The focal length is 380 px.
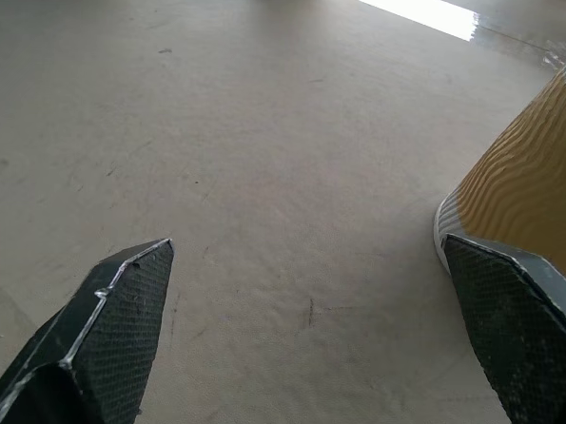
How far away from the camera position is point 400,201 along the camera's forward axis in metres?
0.186

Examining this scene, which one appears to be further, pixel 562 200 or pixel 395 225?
pixel 395 225

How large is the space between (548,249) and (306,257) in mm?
87

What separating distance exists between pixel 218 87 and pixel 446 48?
17.5 cm

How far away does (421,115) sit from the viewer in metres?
0.226

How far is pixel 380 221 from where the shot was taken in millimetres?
177

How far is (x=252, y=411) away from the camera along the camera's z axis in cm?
12.4

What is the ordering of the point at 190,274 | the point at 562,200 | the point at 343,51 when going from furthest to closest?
the point at 343,51, the point at 190,274, the point at 562,200

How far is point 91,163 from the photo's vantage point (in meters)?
0.182

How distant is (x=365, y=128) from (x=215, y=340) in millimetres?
142

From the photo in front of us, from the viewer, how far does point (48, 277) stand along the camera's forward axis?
14.4 centimetres

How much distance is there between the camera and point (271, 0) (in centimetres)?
29.9

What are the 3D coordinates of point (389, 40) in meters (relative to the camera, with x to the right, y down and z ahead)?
(0.079, -0.127, 0.275)

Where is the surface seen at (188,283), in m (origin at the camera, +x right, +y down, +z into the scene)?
(-0.038, 0.029, 0.150)

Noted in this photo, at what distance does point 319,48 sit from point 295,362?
0.694ft

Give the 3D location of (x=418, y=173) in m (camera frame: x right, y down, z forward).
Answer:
(0.071, -0.020, 0.198)

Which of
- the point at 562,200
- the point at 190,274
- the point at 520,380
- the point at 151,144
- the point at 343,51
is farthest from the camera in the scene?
the point at 343,51

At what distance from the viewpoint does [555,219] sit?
124 millimetres

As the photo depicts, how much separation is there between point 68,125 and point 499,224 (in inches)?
8.23

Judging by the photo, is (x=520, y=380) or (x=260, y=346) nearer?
(x=520, y=380)

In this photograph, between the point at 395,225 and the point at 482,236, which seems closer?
the point at 482,236

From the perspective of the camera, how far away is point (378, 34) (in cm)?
27.9

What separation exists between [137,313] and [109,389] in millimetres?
16
